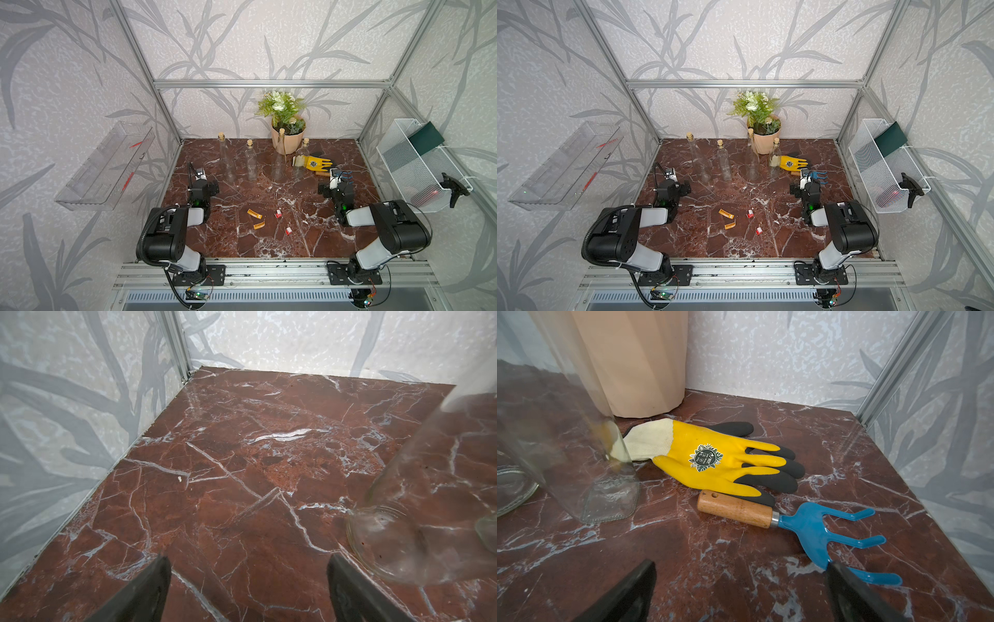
Are your fingers closer to the blue hand rake at pixel column 814, row 525 or the yellow glove at pixel column 712, row 461?
Answer: the blue hand rake
How far must you still advance to be level with the square bottle at pixel column 605, row 486? Roughly is fine.
Answer: approx. 73 mm
How far should you strafe to line up with the square bottle at pixel column 605, row 486? Roughly is fine.
Answer: 125 mm to the left
